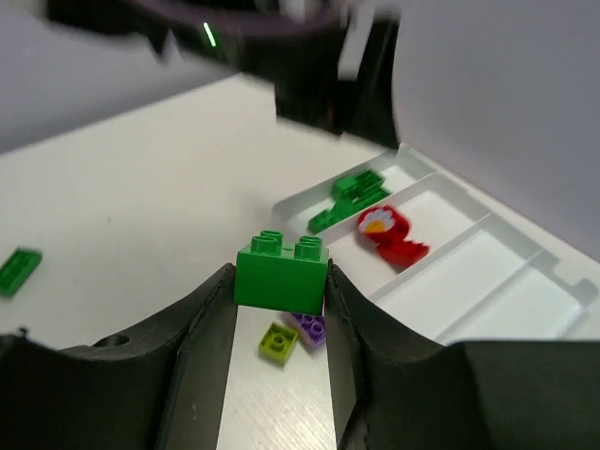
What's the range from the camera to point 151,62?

0.744 m.

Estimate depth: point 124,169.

0.615 m.

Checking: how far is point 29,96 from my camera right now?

0.638 m.

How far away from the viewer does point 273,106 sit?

0.769 m.

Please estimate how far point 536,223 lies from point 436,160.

0.186 m.

